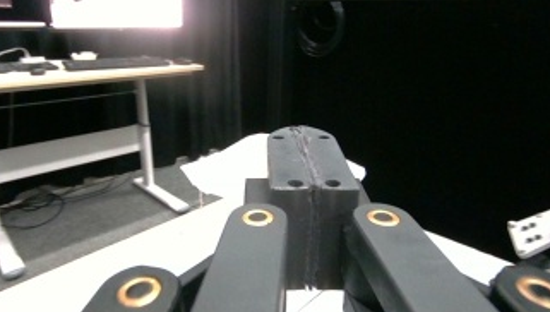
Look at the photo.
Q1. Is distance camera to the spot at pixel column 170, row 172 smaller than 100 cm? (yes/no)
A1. No

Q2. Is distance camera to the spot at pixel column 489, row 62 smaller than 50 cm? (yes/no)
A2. No

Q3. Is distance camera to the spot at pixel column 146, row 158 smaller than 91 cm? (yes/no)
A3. No

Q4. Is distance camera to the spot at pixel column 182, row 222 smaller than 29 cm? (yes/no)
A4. No

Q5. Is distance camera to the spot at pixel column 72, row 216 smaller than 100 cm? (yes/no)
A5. No

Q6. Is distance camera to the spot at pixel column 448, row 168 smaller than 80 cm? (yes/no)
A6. No

